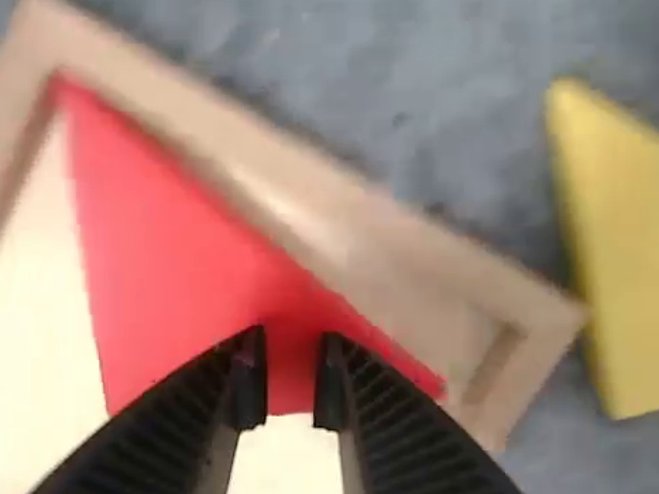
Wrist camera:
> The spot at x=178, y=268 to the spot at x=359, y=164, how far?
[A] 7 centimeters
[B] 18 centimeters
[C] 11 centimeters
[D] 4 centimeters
D
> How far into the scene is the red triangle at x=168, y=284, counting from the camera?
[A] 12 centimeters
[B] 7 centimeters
A
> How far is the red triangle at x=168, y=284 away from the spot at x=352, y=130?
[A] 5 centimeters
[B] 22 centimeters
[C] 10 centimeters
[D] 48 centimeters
A
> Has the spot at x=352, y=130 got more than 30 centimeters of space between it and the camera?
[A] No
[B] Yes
A
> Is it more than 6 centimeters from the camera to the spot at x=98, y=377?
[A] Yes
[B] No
A
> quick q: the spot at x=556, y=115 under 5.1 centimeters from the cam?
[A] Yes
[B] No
B
